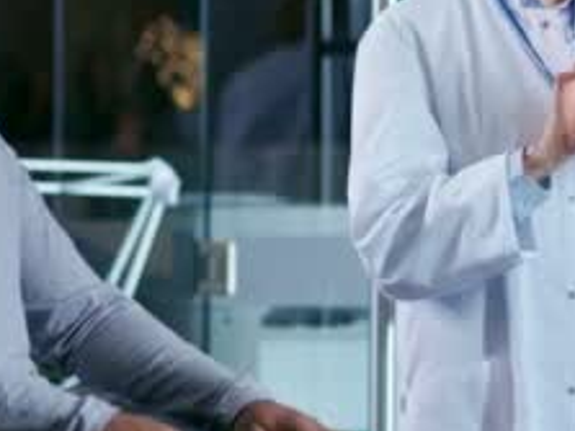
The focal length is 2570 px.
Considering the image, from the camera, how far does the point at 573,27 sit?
289cm

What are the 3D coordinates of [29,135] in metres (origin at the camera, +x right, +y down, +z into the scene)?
(-0.60, -0.19, 5.97)

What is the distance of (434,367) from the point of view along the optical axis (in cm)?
283

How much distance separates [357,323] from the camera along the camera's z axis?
490 cm

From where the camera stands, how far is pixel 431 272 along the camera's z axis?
9.06 ft

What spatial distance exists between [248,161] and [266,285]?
1.66 ft

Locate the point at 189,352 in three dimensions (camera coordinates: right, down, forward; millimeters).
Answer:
(-101, 141, 2665)

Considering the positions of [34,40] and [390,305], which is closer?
[390,305]

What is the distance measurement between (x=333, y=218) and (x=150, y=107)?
1143 millimetres

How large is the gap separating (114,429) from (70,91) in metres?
3.79

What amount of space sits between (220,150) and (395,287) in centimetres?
251

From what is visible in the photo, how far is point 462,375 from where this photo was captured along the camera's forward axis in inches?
111

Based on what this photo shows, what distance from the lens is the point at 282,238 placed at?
16.1 ft

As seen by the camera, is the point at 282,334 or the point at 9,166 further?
the point at 282,334

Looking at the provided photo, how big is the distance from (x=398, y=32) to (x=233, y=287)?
1.99 meters

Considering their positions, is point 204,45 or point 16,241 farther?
point 204,45

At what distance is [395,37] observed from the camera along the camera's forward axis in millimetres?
2871

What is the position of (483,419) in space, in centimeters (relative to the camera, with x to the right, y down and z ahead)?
(21, 22, 281)

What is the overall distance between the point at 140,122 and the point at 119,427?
12.2 ft

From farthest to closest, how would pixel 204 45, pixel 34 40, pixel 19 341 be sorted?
pixel 34 40 → pixel 204 45 → pixel 19 341

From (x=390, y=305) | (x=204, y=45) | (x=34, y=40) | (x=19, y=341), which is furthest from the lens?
(x=34, y=40)

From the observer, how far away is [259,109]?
5422 mm

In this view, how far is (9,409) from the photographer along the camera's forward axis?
2.37 meters
